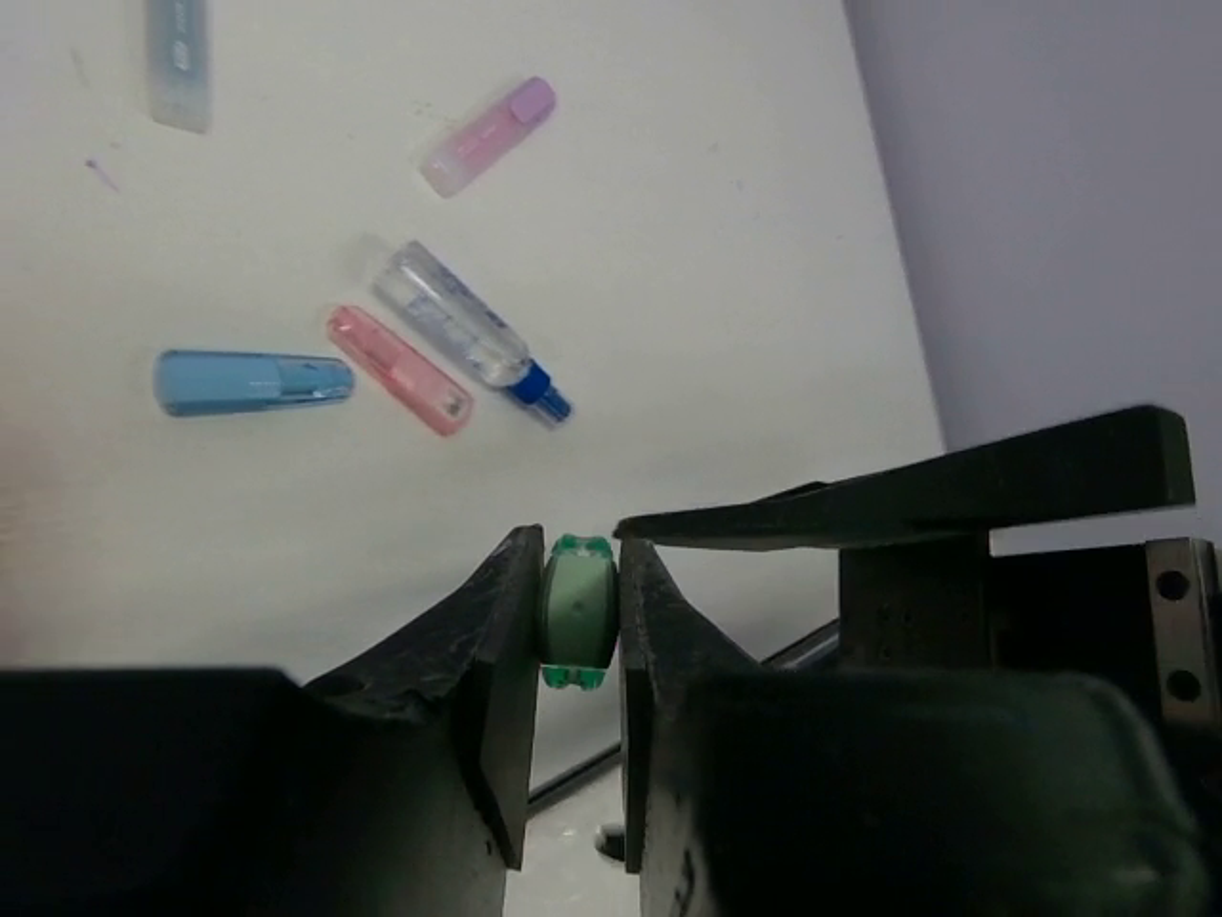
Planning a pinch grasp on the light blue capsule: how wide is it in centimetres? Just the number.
2.6
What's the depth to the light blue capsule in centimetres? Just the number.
33.0
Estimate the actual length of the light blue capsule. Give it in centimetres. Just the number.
8.5
